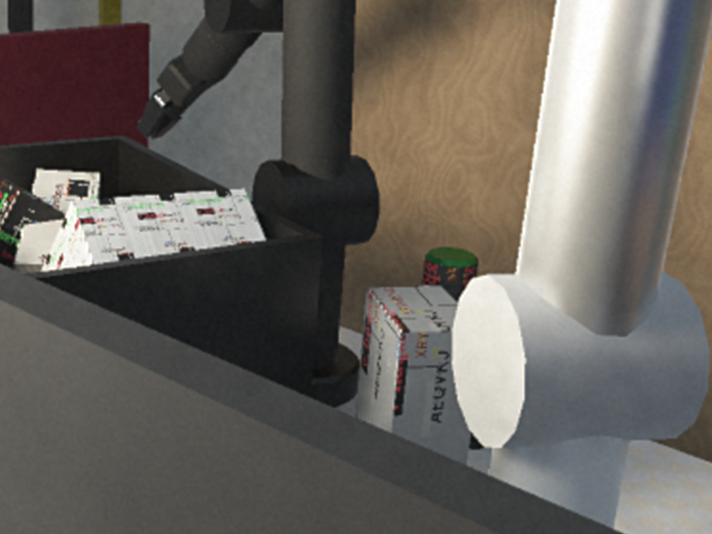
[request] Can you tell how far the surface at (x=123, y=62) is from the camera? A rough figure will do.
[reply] Approx. 2838 millimetres.
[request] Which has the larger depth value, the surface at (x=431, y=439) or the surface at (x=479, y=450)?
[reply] The surface at (x=479, y=450).
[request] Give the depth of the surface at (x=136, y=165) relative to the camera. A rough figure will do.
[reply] Approx. 1086 millimetres.
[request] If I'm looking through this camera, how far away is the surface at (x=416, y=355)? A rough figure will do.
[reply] Approx. 831 millimetres.
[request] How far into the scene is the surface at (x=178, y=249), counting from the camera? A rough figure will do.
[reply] Approx. 815 millimetres.
